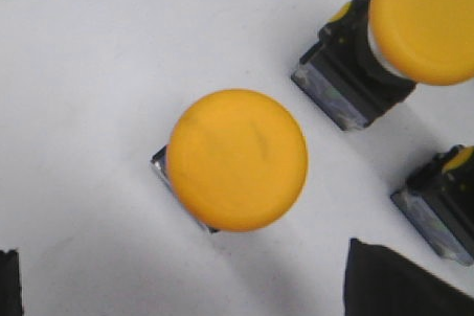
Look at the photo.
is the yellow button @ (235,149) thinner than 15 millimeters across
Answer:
no
